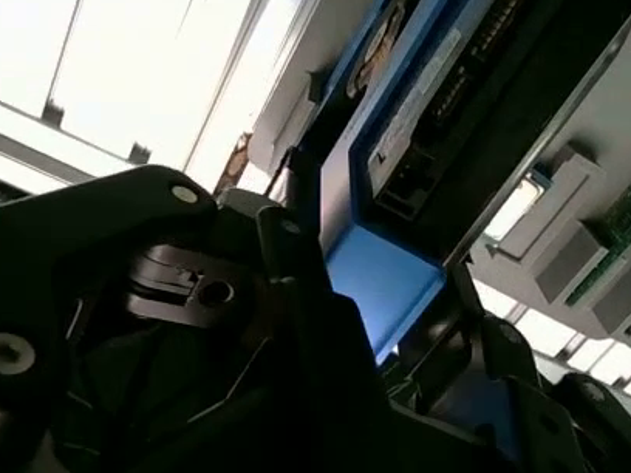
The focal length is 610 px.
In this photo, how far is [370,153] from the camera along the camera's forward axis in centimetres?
13.7

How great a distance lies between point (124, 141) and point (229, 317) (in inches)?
7.29

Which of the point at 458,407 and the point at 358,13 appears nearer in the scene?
the point at 458,407

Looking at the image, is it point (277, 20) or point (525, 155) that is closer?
point (525, 155)

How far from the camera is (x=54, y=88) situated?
26.1cm

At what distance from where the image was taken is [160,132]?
269 millimetres

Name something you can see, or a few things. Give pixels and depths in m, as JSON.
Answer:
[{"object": "disk", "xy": [495, 59], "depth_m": 0.108}]

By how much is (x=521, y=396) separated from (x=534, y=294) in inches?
8.25

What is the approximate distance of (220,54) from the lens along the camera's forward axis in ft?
0.832

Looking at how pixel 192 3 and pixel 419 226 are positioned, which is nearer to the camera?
pixel 419 226

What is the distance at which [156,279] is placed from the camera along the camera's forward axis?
0.101m

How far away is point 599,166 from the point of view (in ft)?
0.865

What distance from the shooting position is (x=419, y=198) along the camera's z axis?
0.384 ft

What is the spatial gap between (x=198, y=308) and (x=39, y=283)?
0.110 feet

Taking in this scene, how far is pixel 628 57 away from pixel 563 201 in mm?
62

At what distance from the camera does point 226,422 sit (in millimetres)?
75

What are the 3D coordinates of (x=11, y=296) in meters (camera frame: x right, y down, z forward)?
(-0.036, 0.007, 0.072)

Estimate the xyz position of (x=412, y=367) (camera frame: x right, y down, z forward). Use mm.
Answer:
(21, 28, 129)
